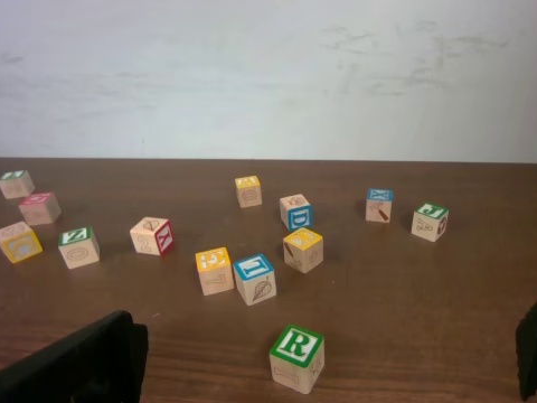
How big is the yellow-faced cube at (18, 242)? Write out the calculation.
Real size ≈ 3.8 cm
Edge pixels: (10, 226), (25, 257)
Size in pixels = √((25 - 10)² + (257 - 226)²) = 34 px
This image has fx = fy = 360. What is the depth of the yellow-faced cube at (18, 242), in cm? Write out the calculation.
Distance = focal length · real size / size in pixels = 360 · 3.8 / 34 = 40.2 cm
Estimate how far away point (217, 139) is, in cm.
63.1
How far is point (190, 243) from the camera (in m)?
0.423
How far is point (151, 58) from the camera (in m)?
0.572
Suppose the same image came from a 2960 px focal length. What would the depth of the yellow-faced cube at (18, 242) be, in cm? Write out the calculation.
Distance = focal length · real size / size in pixels = 2960 · 3.8 / 34 = 330.8 cm
